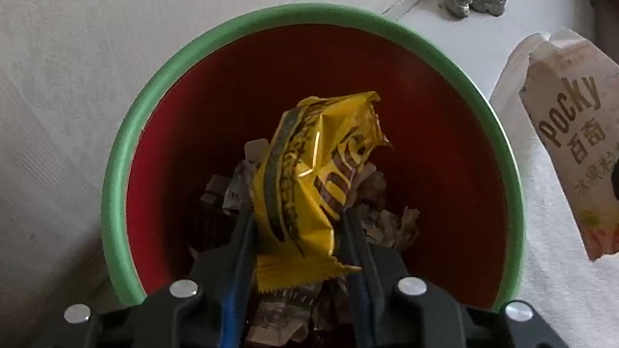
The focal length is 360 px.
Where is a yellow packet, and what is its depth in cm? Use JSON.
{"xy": [323, 141], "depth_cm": 10.8}
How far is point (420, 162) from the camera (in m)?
0.273
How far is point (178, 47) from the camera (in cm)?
32.8
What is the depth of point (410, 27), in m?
0.977
